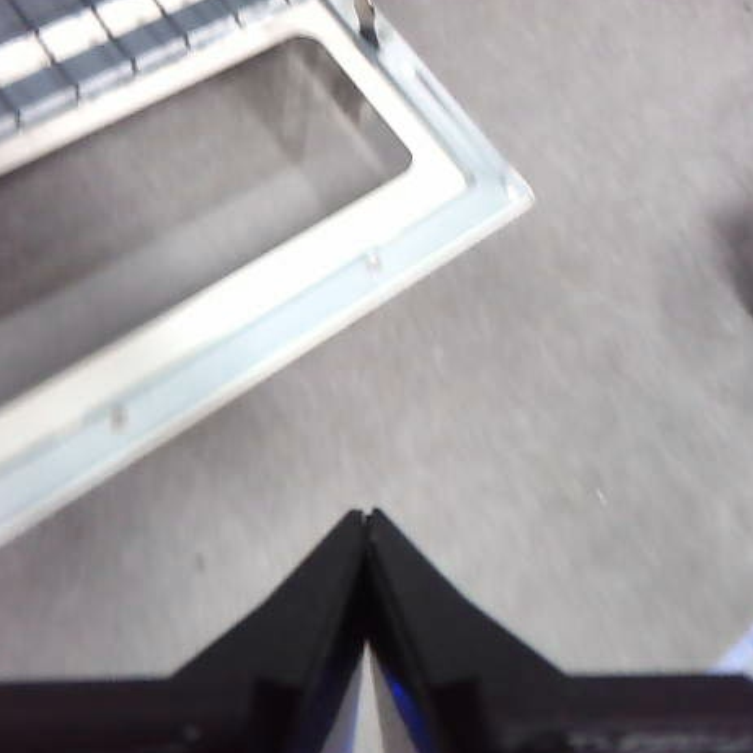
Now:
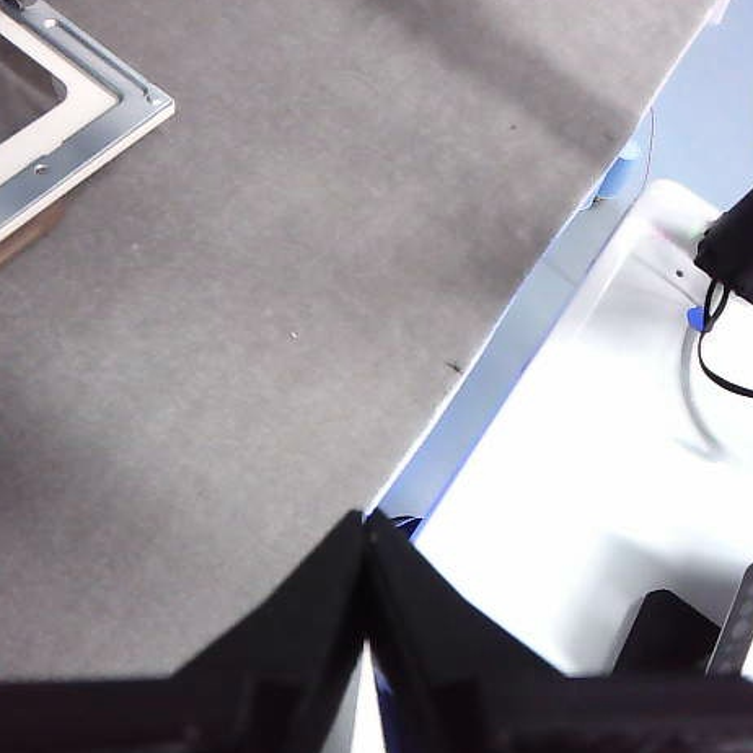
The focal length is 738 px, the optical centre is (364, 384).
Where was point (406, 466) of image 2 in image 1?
hidden
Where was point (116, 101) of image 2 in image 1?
[467, 186]
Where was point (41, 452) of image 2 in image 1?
hidden
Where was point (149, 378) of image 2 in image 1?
[428, 522]
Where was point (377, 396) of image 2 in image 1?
[688, 602]
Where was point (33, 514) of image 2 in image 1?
hidden
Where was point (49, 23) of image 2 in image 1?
[408, 72]
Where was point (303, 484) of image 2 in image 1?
hidden
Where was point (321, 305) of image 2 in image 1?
[639, 465]
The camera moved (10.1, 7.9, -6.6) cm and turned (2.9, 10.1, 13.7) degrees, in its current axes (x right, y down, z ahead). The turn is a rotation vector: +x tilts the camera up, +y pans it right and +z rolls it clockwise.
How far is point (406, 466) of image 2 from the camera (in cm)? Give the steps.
Same point in image 1: hidden, so can't triangulate
Depth by eye ≈ 41.3 cm
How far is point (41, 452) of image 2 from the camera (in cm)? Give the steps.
Same point in image 1: hidden, so can't triangulate
Depth by eye ≈ 36.5 cm
